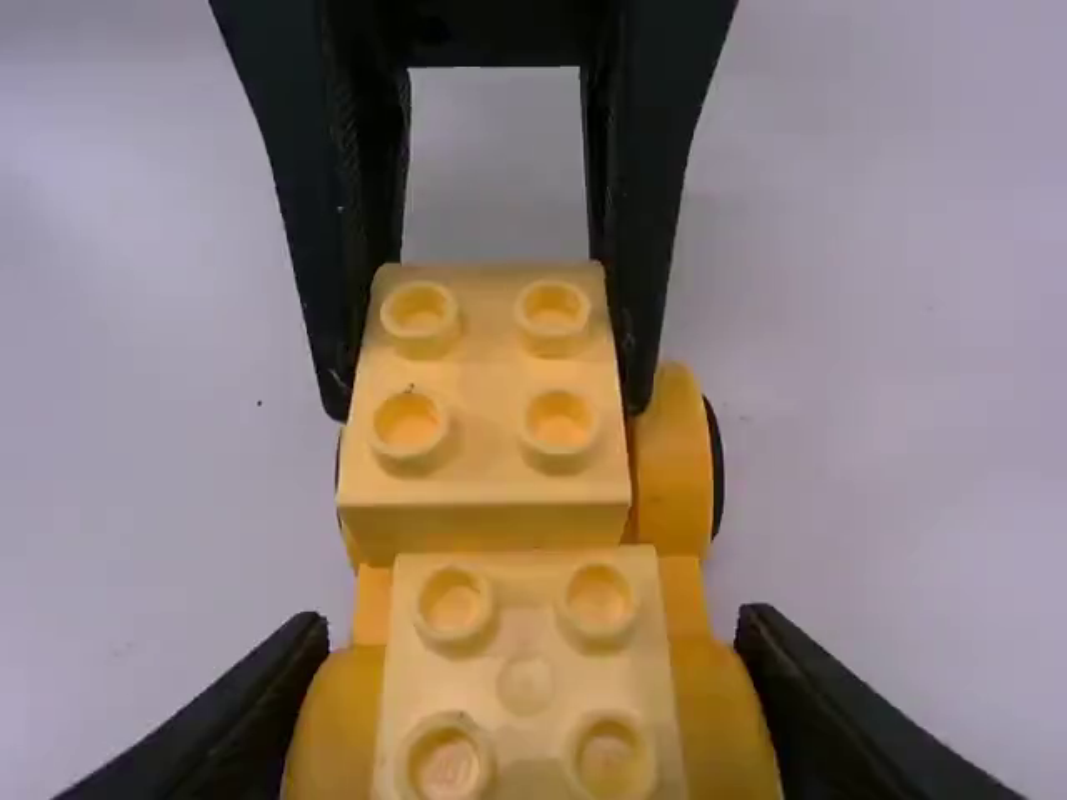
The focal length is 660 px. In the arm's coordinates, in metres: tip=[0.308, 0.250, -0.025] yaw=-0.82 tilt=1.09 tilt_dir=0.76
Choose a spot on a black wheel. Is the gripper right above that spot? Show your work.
Black wheel: at (716, 467)
Where the gripper would land: (540, 647)
Error right in the image ≈ 0.028 m
Error up in the image ≈ 0.027 m
Image right, in the arm's axes = (cos(yaw), sin(yaw)) = (cos(-0.82), sin(-0.82)) = (0.682, -0.731)
Image up, in the arm's axes = (-sin(yaw), cos(yaw)) = (0.731, 0.682)
Move = error right · image right + error up · image up = 0.028 · (0.682, -0.731) + 0.027 · (0.731, 0.682) = (0.039, -0.002) m
New position = tip + move = (0.308, 0.250) + (0.039, -0.002) = (0.347, 0.248) m
Length of the move = √(0.039² + (-0.002)²) = 0.039 m
Lined up (within 0.02 m)? 0.039 ≥ 0.02, so no
